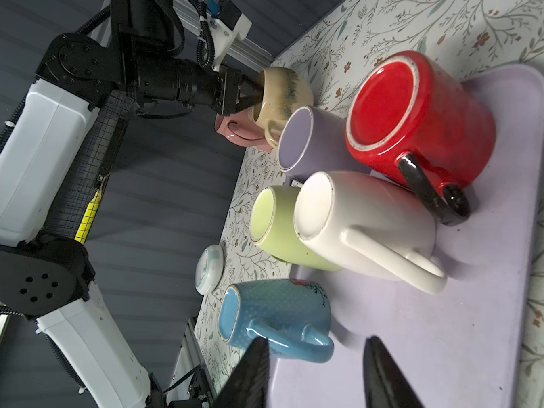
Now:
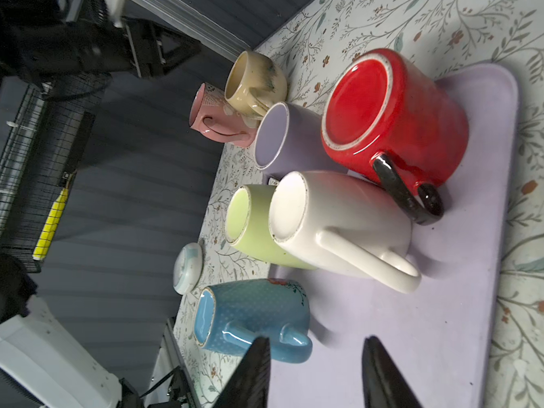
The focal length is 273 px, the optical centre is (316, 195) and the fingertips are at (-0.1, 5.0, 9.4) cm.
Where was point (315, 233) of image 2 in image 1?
[341, 231]
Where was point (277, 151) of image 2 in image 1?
[301, 153]
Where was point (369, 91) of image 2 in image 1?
[394, 93]
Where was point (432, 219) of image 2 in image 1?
[458, 220]
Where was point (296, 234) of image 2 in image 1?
[321, 232]
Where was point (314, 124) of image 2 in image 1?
[338, 127]
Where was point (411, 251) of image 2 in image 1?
[436, 252]
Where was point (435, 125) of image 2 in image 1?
[461, 126]
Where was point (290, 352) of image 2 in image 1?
[312, 351]
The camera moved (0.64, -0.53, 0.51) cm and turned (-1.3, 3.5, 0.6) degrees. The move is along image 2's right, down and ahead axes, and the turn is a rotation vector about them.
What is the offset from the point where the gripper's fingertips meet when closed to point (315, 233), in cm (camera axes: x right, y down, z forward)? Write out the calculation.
In image 1: (341, 231)
Lens distortion: small, but non-square pixels can throw off triangulation
Depth by eye ≈ 18.5 cm
Right of the camera ≈ -0.1 cm
Down from the camera ≈ 2.4 cm
From the fingertips = (right, down, depth) − fingertips = (-0.1, 2.4, 18.5) − (-0.1, 5.0, 9.4) = (0.0, -2.6, 9.1) cm
Would closing now pinch that exact spot? no
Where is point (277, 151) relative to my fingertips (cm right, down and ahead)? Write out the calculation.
In image 1: (301, 153)
Lens distortion: small
Corrected for the turn = (301, 153) rotated by (1.3, -3.5, -0.6) degrees = (284, 147)
Parallax in x = 284 − 277 = 7 px, too small to triangulate
Depth by eye ≈ 27.9 cm
Right of the camera ≈ -4.0 cm
Down from the camera ≈ -4.2 cm
From the fingertips = (right, down, depth) − fingertips = (-4.0, -4.2, 27.9) − (-0.1, 5.0, 9.4) = (-3.9, -9.2, 18.5) cm
Would closing now pinch that exact spot? no
